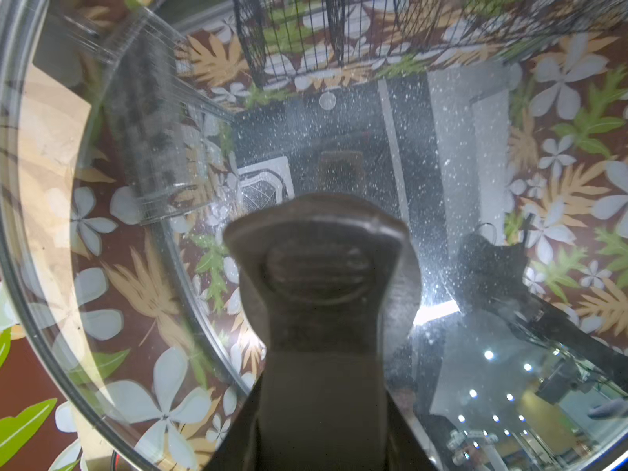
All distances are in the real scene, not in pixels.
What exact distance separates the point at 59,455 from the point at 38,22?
1.430 ft

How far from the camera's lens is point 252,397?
3.05 inches

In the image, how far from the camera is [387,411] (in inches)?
2.78

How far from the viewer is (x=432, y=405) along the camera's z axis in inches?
5.34

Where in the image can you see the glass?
[111,244]

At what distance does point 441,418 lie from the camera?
0.188 meters

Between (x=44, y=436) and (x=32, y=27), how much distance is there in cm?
41.1

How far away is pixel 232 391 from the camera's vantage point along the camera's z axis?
0.144m

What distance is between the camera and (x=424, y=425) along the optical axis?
6.7 cm

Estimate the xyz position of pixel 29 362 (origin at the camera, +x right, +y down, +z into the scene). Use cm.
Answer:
(-31.5, 13.2, 30.4)

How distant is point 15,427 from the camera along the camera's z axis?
0.944ft

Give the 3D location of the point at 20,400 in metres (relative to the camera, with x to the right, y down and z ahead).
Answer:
(-0.313, 0.165, 0.294)

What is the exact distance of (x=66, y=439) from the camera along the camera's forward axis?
0.329 m
